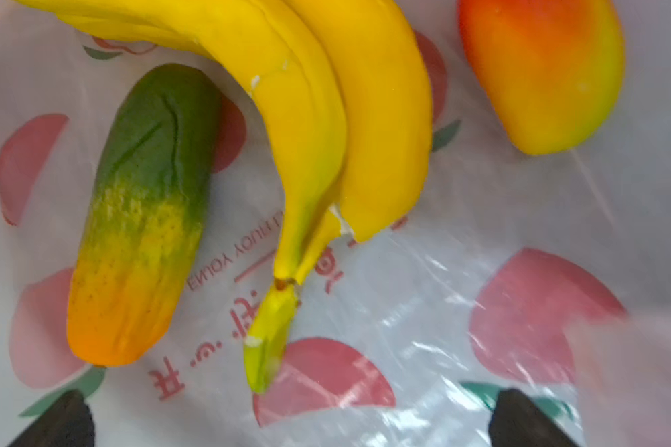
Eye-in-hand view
Suppose a hand presses on the camera-view right side of the red-orange mango and shoves it sideways; will the red-orange mango go toward the gripper or away from the gripper? Answer: toward the gripper
In a sideways sweep starting at the far right edge of the camera view, does the gripper line up with the red-orange mango after or before its current spot? Answer: before
